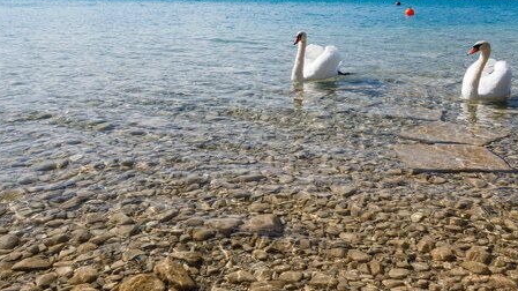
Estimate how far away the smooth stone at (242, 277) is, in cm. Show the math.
Edge pixels: (226, 277), (254, 276)
True span: about 24.6 cm
Span in pixels = sqrt((254 - 226)^2 + (277 - 276)^2) = 28 px
Focal length: about 480 px
Distance from the camera = focal length * true span / span in pixels = 480 * 24.6 / 28 = 421.7 cm
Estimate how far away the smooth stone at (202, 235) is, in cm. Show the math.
Edge pixels: (192, 236), (214, 232)
True span: about 23.9 cm
Span in pixels = sqrt((214 - 192)^2 + (236 - 232)^2) = 22 px
Distance from the camera = focal length * true span / span in pixels = 480 * 23.9 / 22 = 521.5 cm
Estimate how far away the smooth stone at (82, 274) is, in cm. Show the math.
Edge pixels: (69, 279), (98, 276)
True span: about 24.9 cm
Span in pixels = sqrt((98 - 69)^2 + (279 - 276)^2) = 29 px
Distance from the camera = focal length * true span / span in pixels = 480 * 24.9 / 29 = 412.1 cm
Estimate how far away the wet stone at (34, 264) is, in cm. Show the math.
Edge pixels: (12, 267), (51, 263)
True span: about 36.2 cm
Span in pixels = sqrt((51 - 12)^2 + (267 - 263)^2) = 39 px
Distance from the camera = focal length * true span / span in pixels = 480 * 36.2 / 39 = 445.5 cm
